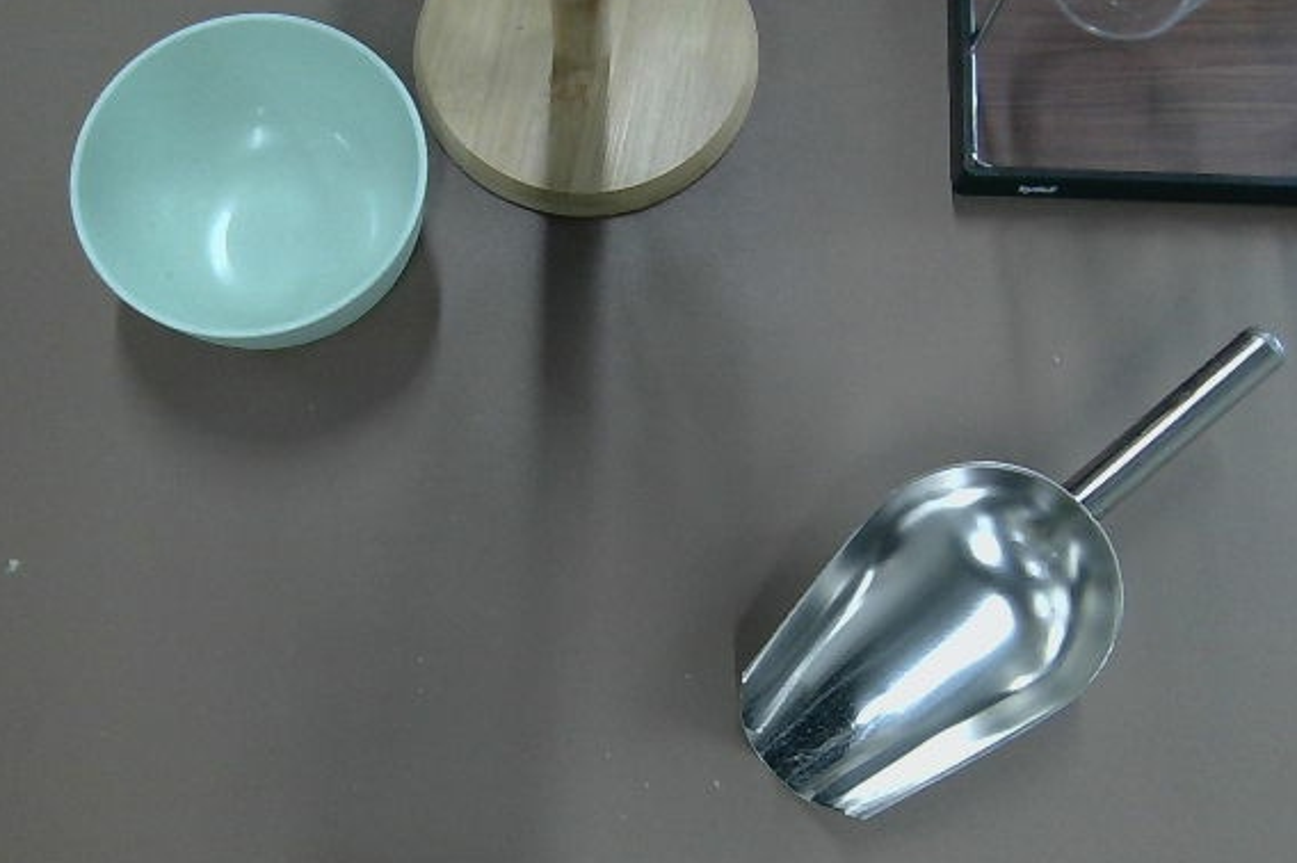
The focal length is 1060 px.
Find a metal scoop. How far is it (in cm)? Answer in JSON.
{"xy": [964, 610], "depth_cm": 39.9}
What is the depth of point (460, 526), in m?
0.432
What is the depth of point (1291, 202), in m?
0.457
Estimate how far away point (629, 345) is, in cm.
44.7
